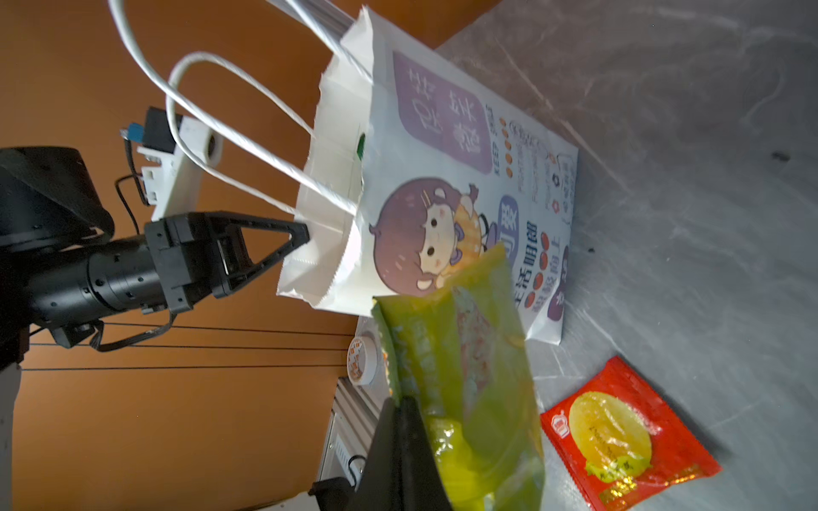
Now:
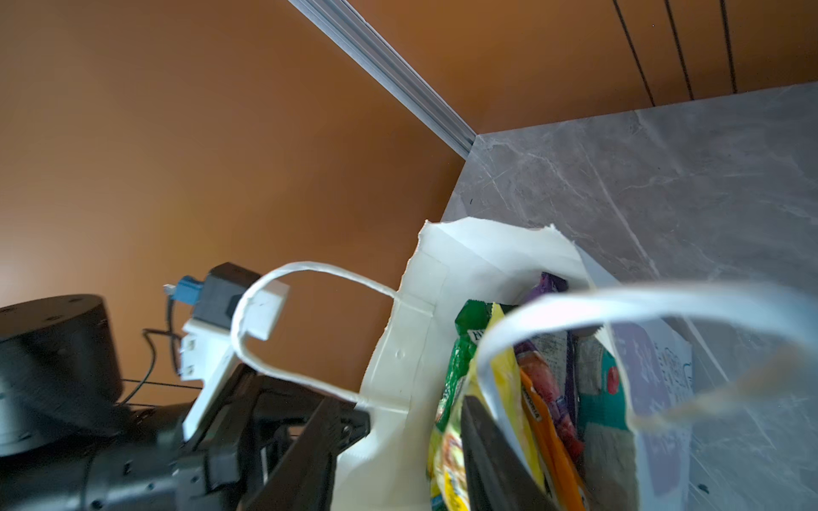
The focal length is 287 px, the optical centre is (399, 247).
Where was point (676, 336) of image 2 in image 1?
[550, 133]
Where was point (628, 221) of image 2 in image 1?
[529, 76]
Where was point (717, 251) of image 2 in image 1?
[589, 69]
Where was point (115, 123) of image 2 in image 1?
[77, 97]
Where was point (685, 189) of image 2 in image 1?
[565, 30]
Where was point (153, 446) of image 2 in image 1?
[128, 253]
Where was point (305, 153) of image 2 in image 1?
[254, 104]
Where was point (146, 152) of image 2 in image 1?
[110, 120]
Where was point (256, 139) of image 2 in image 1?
[206, 96]
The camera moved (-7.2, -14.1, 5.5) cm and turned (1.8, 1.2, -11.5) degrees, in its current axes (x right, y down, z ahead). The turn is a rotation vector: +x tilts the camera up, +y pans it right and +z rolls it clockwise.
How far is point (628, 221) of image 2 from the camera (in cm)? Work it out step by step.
Same point in image 1: (529, 76)
Lens distortion: small, but non-square pixels can throw off triangulation
Depth by eye ≈ 35.9 cm
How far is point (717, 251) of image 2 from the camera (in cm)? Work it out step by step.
Same point in image 1: (589, 69)
Lens distortion: small, but non-square pixels can throw off triangulation
Depth by eye ≈ 29.0 cm
